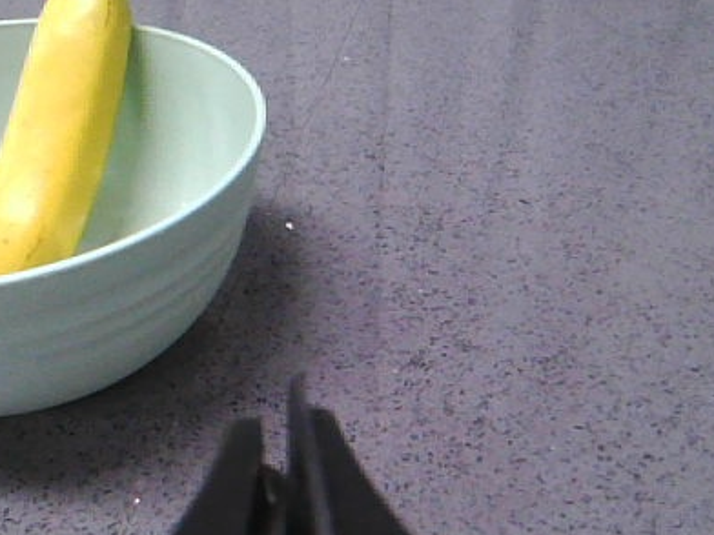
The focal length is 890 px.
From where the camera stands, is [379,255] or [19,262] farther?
[379,255]

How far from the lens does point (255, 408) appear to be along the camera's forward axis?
1.088ft

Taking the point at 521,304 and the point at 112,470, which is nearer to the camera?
the point at 112,470

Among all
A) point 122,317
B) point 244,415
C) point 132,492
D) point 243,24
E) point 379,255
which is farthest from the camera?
point 243,24

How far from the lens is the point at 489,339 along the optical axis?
368 millimetres

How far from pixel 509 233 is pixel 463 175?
2.20 inches

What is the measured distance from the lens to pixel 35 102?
34.7cm

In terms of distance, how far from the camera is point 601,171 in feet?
1.575

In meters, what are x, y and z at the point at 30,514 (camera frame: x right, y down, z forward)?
(-0.107, 0.081, 0.289)

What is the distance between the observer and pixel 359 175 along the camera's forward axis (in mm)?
472

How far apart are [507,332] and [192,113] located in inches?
6.30

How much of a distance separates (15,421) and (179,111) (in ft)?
0.482

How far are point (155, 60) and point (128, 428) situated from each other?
159 millimetres

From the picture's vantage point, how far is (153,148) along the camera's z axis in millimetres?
395

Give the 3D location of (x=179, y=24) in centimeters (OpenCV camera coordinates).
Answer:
(-12.9, -17.7, 64.1)

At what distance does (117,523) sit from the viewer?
28.7 cm

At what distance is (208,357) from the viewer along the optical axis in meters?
0.353

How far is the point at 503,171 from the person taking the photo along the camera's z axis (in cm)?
47.8

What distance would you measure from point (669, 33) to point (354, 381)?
411mm

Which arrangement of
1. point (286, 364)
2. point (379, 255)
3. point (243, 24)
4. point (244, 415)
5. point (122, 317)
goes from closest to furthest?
point (122, 317) < point (244, 415) < point (286, 364) < point (379, 255) < point (243, 24)

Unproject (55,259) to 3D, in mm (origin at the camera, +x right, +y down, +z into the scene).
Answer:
(-118, -3, 344)

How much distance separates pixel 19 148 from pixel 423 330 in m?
0.179

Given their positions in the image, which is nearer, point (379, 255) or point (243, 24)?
point (379, 255)
